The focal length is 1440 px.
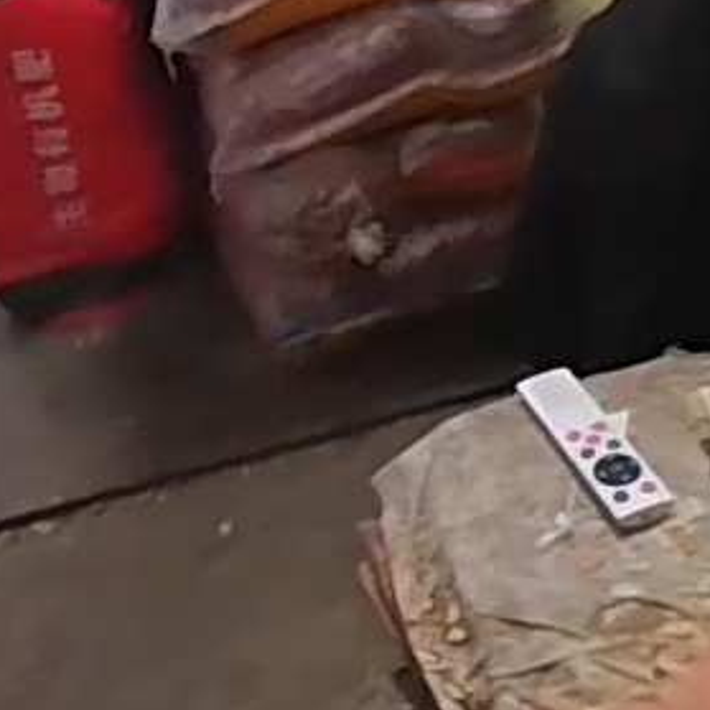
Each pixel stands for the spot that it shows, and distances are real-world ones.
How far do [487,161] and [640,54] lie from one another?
0.50m

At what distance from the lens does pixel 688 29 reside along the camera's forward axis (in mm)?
1180

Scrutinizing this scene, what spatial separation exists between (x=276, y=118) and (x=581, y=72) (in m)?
0.47

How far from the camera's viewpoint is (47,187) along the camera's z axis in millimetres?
1887

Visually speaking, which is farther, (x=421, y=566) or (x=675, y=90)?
(x=675, y=90)

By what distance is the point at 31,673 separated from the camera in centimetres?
150.5

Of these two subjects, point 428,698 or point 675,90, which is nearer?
point 428,698

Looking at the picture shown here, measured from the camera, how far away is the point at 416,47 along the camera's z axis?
1582 millimetres

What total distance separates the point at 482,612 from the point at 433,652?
1.43 inches

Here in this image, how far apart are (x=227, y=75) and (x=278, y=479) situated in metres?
0.46

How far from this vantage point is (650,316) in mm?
1270

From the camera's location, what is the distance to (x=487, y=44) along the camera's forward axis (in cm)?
157.5

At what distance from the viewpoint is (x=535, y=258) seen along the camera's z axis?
4.495ft

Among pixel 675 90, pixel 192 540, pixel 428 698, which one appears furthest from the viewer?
pixel 192 540

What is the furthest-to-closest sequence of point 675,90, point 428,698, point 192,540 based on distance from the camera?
point 192,540 > point 675,90 > point 428,698

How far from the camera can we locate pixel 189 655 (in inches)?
56.95

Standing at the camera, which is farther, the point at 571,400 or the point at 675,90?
the point at 675,90

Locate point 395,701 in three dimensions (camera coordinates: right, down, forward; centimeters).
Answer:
(2.4, 19.7, 85.0)

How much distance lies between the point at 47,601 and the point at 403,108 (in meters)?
0.66

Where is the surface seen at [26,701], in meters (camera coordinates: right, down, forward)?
(-0.317, 0.333, 1.465)

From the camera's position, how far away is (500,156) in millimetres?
1703

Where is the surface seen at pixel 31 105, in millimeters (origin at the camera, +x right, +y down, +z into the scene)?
(-409, -317, 1832)

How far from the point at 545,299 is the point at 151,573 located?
0.52 meters
